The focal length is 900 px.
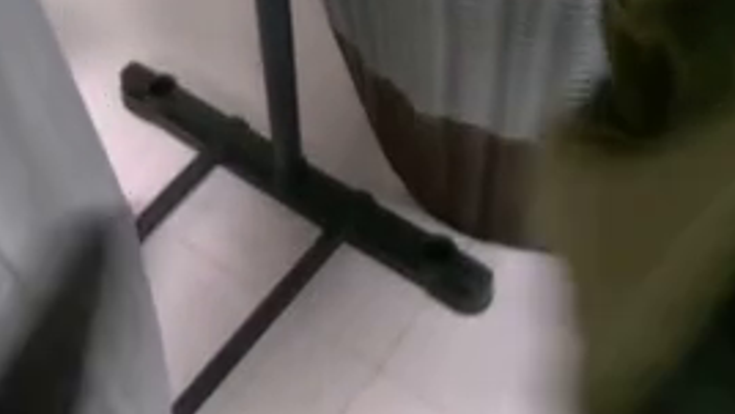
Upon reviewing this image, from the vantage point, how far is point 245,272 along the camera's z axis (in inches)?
29.67

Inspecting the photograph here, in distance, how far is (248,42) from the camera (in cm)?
89.8

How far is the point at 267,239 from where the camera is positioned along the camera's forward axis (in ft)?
2.53

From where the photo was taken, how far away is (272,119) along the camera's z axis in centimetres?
71.3

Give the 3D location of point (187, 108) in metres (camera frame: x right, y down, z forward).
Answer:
(-0.171, -0.094, 0.836)

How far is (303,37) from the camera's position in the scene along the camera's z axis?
881mm

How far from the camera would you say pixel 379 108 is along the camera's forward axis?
708mm

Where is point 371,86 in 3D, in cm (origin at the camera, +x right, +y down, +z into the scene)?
(0.1, -9.2, 69.4)

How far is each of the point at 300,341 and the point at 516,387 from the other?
0.17 metres

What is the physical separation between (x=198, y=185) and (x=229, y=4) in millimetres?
226

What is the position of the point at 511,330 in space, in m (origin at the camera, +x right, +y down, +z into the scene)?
(0.114, 0.100, 0.731)

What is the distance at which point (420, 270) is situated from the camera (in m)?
0.74

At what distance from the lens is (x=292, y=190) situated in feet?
2.61

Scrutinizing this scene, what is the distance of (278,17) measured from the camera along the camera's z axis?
24.50 inches
